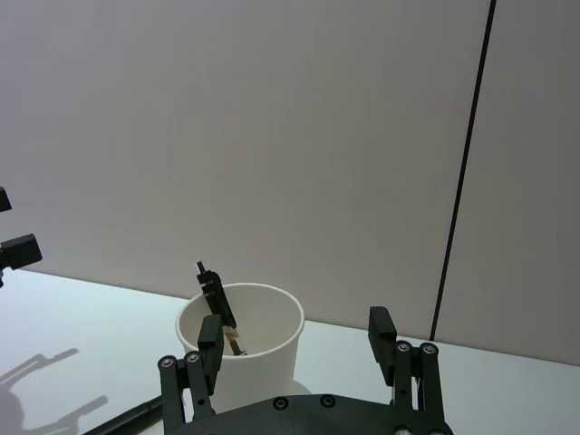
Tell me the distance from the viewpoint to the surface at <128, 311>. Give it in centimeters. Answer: 43.2 centimeters.
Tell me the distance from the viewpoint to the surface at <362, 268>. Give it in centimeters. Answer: 37.8 centimeters.
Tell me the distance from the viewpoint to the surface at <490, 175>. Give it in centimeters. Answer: 31.2 centimeters.
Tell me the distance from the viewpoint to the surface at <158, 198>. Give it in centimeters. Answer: 41.9 centimeters.
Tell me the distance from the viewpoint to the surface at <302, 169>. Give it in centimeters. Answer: 35.8 centimeters.
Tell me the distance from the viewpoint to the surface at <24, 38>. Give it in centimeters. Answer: 39.2 centimeters.
